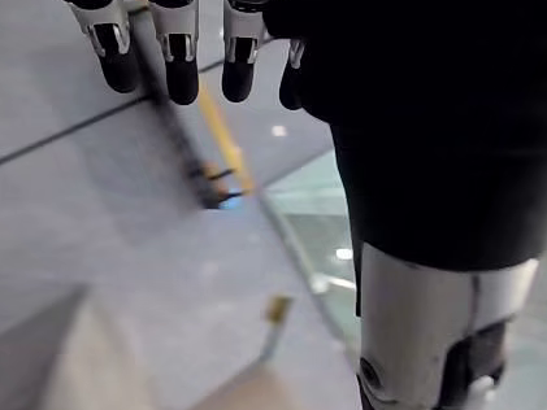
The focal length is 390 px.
hey which is further back, pixel (99, 3) or pixel (114, 56)
Tell me briefly.
=> Pixel (114, 56).
Depth to pixel (422, 388), please. A rough figure will do. Tell me briefly.
=> Roughly 0.10 meters from the viewpoint.
For this image, is the camera closer to pixel (472, 348) or not, when compared with pixel (189, 79)?
=> yep
